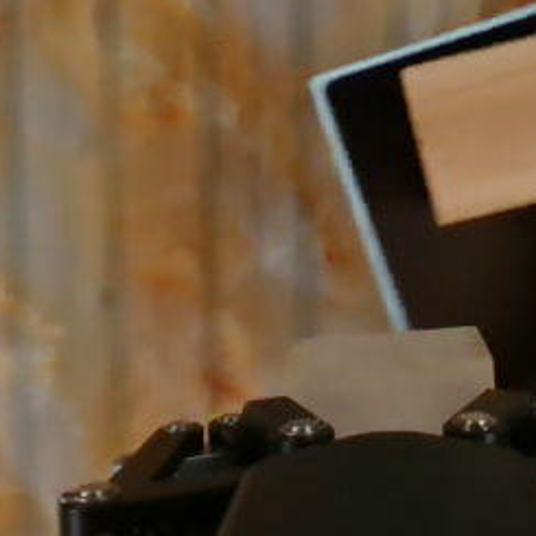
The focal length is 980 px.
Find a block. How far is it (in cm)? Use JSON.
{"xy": [497, 108], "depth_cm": 35.1}
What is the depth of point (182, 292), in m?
0.415
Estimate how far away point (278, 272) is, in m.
0.416
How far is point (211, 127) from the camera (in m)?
0.410
